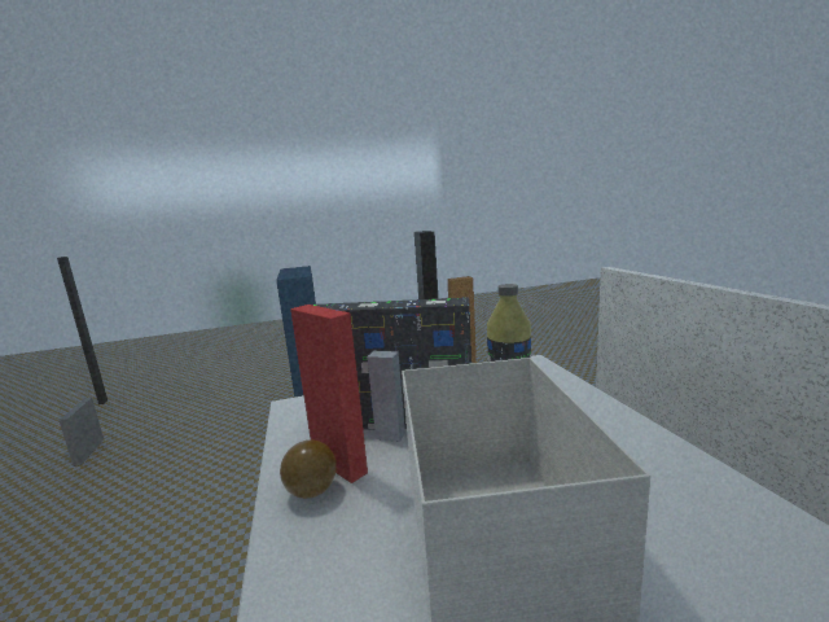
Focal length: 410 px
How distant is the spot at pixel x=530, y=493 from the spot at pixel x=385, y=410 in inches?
13.6 inches
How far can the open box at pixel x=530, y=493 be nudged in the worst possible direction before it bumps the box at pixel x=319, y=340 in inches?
2.2 inches
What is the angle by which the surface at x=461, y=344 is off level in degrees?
90 deg
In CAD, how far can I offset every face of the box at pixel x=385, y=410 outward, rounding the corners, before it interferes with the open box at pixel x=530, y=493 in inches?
3.2 inches
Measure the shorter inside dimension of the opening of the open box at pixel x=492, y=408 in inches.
6.0 inches
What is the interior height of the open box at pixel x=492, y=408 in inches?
5.6 inches
